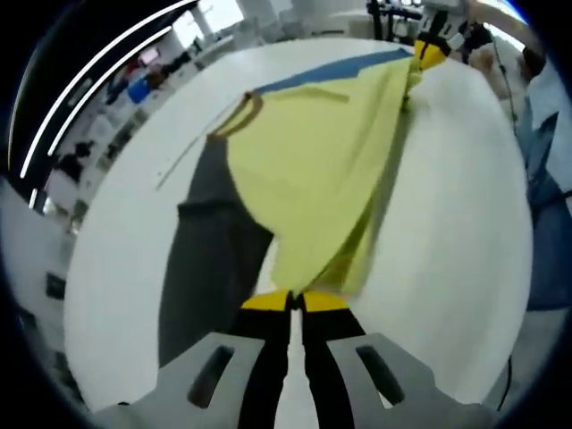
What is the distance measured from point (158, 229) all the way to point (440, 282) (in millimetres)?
350

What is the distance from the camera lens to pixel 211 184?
236mm

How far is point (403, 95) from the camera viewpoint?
180 mm

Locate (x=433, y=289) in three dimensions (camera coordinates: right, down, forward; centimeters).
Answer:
(11.6, 6.6, 11.5)

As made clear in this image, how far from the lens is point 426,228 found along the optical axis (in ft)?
0.459

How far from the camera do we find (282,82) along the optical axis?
0.329 m

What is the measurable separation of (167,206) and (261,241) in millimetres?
184

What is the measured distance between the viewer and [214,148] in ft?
0.902

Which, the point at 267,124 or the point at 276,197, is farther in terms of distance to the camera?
the point at 267,124

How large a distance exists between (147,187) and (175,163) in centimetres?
8.5

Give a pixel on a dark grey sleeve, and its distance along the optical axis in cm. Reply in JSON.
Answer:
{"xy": [210, 259], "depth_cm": 18.5}

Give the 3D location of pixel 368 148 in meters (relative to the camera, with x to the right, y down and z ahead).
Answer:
(0.069, -0.055, 0.158)

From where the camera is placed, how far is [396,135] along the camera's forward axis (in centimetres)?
19.6

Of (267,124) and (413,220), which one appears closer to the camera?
(413,220)

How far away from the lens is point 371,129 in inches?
6.47

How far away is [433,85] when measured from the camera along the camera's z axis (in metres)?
0.231

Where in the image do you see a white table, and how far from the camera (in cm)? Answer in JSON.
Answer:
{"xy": [447, 232], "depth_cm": 13.1}

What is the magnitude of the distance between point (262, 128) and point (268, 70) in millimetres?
289

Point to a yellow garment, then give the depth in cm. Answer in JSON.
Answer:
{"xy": [313, 170], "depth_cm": 19.9}

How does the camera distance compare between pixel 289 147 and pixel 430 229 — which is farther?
pixel 289 147
